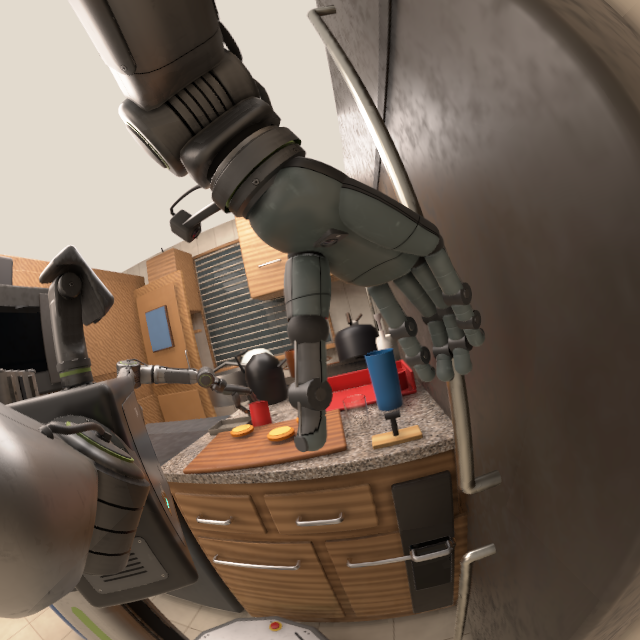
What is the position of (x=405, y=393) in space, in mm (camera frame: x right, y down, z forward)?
(315, 271, 959)

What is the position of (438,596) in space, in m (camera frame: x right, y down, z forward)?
(0.424, 0.989, 0.559)

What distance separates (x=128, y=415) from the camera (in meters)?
0.30

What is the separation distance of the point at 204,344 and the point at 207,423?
177.6 centimetres

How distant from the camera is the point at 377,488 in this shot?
61.1 centimetres

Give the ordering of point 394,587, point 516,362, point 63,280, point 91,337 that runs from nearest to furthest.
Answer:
point 516,362 → point 63,280 → point 394,587 → point 91,337

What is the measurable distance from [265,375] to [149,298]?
6.327 ft

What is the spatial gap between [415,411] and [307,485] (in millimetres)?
400

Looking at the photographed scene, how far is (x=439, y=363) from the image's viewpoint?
22.5cm

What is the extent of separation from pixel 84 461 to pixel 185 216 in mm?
201

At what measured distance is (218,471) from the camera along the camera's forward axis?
0.67m

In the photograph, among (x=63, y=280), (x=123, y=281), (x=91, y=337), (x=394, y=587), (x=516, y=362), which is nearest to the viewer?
(x=516, y=362)

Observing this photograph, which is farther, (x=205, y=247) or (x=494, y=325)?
(x=205, y=247)

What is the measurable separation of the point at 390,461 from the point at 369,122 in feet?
2.22

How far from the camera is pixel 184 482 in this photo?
67.7 centimetres

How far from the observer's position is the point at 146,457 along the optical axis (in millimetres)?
323

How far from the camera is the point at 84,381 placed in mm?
314

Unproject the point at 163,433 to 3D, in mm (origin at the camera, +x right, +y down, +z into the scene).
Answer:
(-822, 596, 1201)

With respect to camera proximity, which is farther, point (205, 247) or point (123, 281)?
point (205, 247)

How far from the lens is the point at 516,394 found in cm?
28.7

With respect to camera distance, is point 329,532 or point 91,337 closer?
point 329,532

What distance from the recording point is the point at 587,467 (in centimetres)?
13.8

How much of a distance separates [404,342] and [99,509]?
27.3 centimetres
